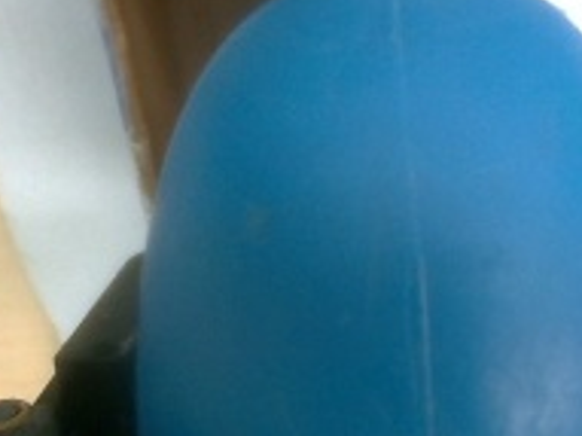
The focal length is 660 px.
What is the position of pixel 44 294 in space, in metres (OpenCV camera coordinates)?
(-0.162, 0.051, 0.436)

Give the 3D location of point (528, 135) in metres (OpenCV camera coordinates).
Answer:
(0.025, -0.008, 0.069)

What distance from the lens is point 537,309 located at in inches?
2.47

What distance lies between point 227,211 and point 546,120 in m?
0.035

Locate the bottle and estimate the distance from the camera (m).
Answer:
(415,282), 0.064 m

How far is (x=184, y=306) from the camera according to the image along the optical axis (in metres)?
0.070

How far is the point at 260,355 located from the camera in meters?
0.065

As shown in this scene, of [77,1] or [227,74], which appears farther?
[77,1]

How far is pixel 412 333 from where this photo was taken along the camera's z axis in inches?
2.46

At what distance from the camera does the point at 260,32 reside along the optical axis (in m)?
0.081

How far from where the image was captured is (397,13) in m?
0.077

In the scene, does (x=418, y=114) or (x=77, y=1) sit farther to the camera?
(x=77, y=1)

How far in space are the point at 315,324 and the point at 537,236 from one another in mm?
24

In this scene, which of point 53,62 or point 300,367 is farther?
point 53,62

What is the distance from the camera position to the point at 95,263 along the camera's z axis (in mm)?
429

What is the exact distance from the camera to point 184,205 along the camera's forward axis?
0.243 feet

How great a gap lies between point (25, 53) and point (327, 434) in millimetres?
393

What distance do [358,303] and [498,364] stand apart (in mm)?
14
